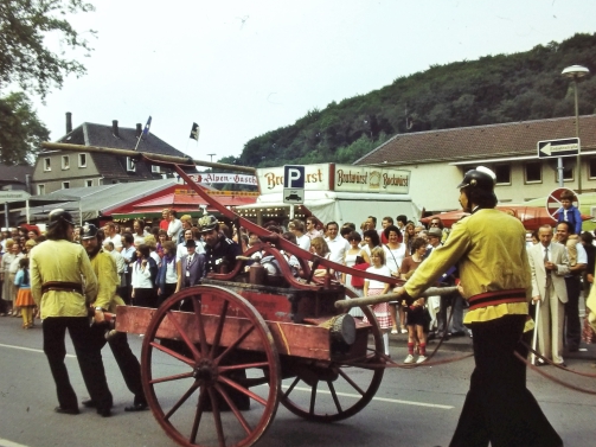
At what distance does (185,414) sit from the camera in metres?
6.48

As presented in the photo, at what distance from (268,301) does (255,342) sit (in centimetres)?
40

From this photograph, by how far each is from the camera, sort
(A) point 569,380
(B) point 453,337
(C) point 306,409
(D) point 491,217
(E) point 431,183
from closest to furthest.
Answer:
(D) point 491,217 < (C) point 306,409 < (A) point 569,380 < (B) point 453,337 < (E) point 431,183

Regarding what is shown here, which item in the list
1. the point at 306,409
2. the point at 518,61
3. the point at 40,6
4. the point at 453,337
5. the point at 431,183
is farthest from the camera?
the point at 518,61

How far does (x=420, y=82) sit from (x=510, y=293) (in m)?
70.5

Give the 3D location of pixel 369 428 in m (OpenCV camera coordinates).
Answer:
(0.61, 1.75, 5.90)

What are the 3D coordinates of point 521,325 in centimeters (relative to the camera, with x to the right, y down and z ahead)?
(142, 65, 438)

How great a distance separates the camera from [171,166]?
6.30m

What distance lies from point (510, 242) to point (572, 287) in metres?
5.84

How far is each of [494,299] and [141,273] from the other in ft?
28.3

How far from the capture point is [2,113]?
1233 inches

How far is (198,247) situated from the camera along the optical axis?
463 inches

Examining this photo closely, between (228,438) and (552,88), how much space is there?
56492mm

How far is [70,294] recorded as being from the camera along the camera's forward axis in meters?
6.54

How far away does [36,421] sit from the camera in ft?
20.8

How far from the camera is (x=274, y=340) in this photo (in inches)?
192

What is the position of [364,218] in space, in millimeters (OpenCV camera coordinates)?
(1954, -140, 20300)

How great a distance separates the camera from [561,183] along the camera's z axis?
43.7ft

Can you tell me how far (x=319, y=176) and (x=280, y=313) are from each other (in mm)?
14598

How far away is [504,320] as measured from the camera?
4299mm

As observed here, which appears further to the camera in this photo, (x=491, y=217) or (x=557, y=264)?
(x=557, y=264)

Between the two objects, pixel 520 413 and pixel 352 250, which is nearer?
pixel 520 413
